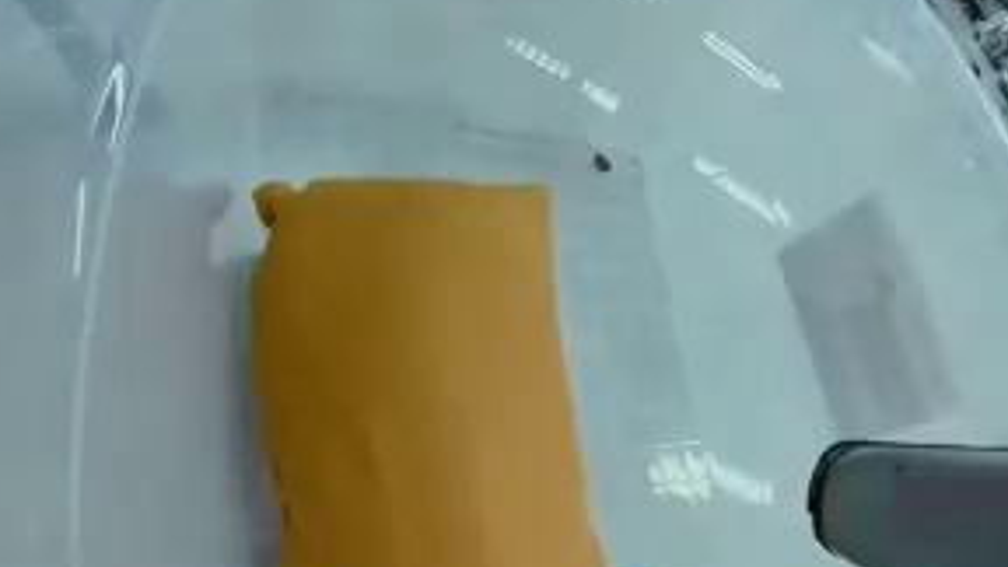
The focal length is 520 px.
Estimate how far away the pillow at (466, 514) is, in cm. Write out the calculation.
Real span ≈ 14.0 cm
Opposite edges: (284, 546), (584, 494)
Span in the image = √((584 - 284)² + (546 - 494)²) = 304 px
Depth = focal length × real span / span in the image = 520 × 14.0 / 304 = 23.9 cm
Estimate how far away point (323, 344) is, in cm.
23.4
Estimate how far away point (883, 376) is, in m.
0.298
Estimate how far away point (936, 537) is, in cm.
6.8
